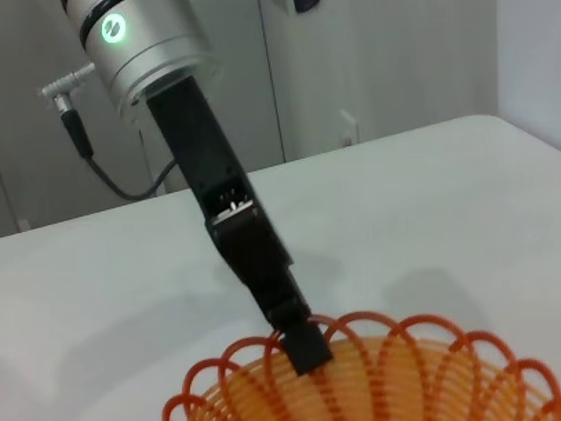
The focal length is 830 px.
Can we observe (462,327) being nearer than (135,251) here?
Yes

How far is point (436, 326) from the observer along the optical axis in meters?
0.563

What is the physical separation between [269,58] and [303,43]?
11.00 inches

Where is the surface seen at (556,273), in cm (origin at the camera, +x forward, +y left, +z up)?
(60.7, -19.8, -4.5)

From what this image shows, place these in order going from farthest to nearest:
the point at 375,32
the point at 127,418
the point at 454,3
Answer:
the point at 375,32 → the point at 454,3 → the point at 127,418

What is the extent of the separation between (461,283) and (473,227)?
8.3 cm

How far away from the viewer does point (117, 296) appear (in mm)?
642

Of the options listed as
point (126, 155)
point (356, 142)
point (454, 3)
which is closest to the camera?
point (454, 3)

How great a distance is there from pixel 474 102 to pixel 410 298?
56.8 centimetres

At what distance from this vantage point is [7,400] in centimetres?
54.6

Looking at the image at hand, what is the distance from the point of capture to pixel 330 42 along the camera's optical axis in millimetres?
1540

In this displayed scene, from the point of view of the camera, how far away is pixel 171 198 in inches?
30.89

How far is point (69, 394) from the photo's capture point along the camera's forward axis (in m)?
0.545

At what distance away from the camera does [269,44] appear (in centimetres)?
192.4

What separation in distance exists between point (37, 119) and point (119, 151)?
7.95 inches

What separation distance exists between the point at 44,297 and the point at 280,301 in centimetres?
30.6

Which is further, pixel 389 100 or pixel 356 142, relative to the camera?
pixel 356 142

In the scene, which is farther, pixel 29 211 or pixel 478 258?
pixel 29 211

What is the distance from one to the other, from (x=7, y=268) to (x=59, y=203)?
1.392 m

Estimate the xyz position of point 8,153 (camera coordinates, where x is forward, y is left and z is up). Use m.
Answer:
(1.968, 0.642, 0.134)

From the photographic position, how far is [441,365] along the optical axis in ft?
1.433

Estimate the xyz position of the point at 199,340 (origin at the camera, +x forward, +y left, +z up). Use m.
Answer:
(0.582, 0.057, -0.090)

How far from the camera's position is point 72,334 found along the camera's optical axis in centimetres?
60.3
